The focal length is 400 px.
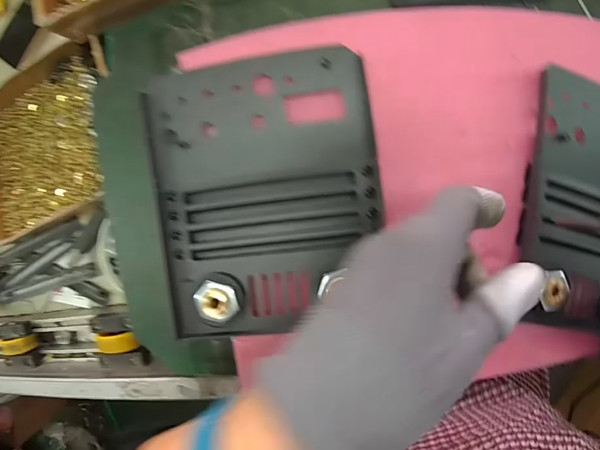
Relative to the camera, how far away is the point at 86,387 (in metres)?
0.310

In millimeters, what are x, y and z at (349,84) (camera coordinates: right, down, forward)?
(35, -94, 257)

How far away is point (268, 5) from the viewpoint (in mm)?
272

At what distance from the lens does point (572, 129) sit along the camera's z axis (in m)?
0.243

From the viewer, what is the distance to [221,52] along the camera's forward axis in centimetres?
27.3

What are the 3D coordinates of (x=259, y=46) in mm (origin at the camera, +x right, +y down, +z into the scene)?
(-24, -130, 270)

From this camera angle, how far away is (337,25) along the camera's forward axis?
0.269m

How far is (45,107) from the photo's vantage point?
36.0 cm

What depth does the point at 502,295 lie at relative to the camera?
0.463ft

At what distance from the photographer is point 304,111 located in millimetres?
262

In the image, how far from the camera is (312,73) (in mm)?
257

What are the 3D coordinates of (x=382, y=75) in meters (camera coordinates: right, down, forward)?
(0.060, -0.105, 0.266)
